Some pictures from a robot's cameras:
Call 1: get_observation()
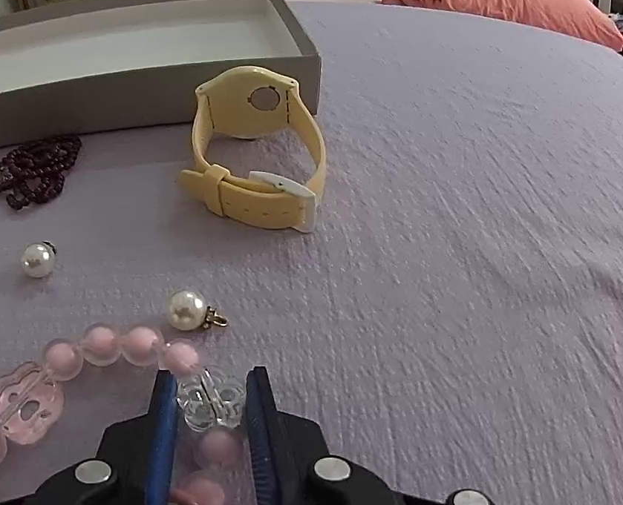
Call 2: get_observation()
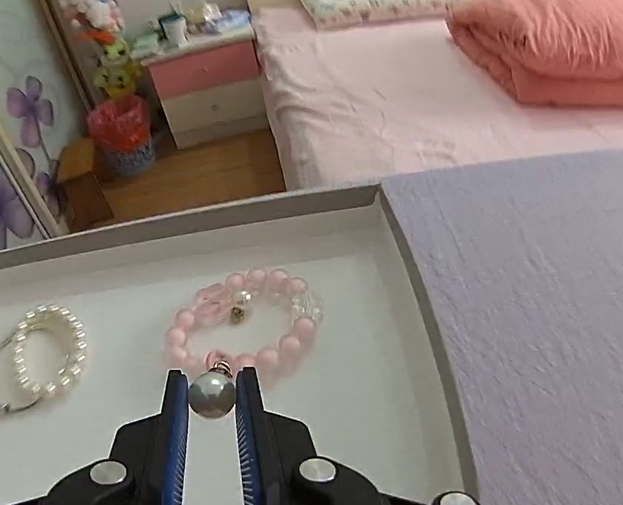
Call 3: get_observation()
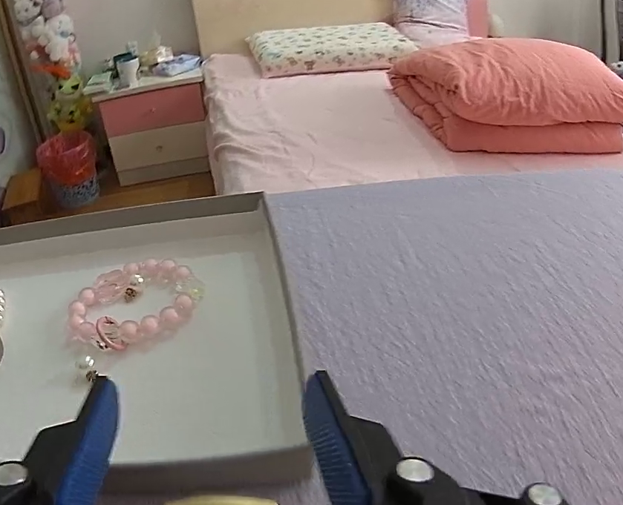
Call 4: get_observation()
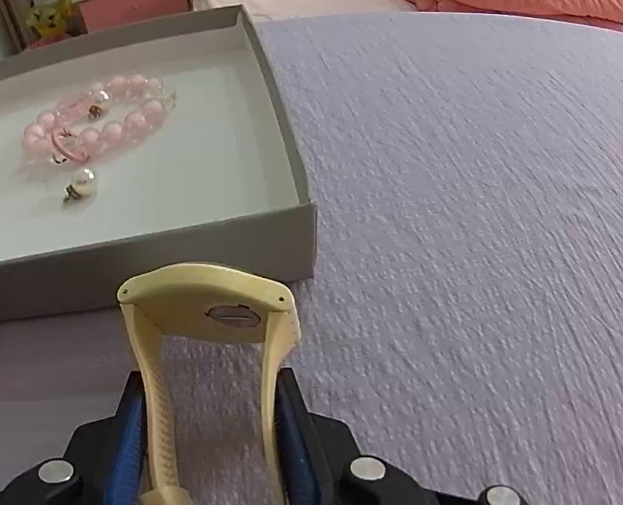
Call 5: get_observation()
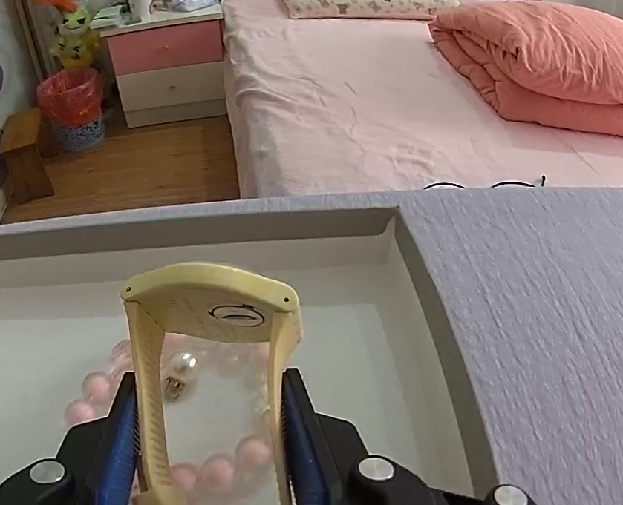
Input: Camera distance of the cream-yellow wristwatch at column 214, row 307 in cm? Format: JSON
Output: {"value_cm": 11.4}
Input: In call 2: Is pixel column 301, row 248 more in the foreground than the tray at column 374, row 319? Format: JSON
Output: {"value": false}
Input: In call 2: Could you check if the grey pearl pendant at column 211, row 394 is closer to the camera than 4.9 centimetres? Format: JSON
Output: {"value": false}
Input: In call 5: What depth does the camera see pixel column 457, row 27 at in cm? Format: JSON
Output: {"value_cm": 116.9}
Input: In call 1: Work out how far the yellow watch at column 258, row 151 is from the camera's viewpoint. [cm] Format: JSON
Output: {"value_cm": 21.3}
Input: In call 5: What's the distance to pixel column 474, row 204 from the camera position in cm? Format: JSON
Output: {"value_cm": 25.9}
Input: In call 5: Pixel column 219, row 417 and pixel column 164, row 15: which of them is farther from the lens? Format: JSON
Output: {"value": "pixel column 164, row 15"}
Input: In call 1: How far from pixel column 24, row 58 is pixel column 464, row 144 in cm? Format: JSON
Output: {"value_cm": 33.8}
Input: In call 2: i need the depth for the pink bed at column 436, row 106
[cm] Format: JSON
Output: {"value_cm": 104.7}
